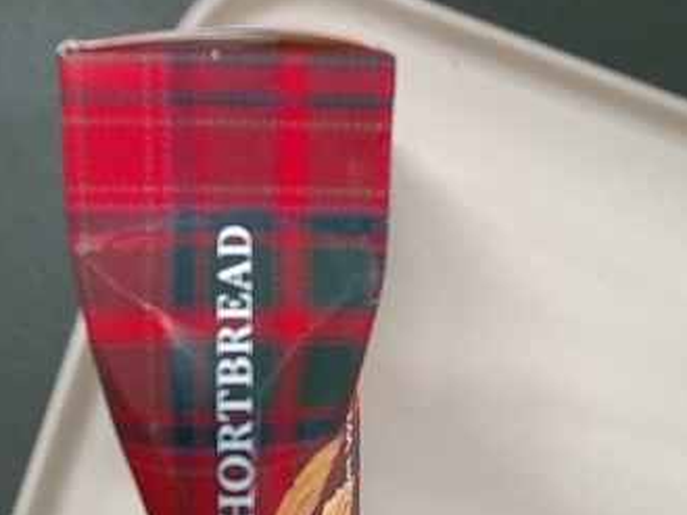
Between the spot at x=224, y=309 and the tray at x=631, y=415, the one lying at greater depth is the tray at x=631, y=415.
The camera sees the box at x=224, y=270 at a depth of 99 mm.
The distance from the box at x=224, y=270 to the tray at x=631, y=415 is 174 mm.
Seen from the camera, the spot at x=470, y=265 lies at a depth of 229 mm.
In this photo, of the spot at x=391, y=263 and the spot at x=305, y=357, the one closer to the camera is the spot at x=305, y=357.
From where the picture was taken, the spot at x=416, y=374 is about 229 mm away.
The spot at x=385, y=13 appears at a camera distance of 221 mm.
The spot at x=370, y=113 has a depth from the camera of 103 mm.
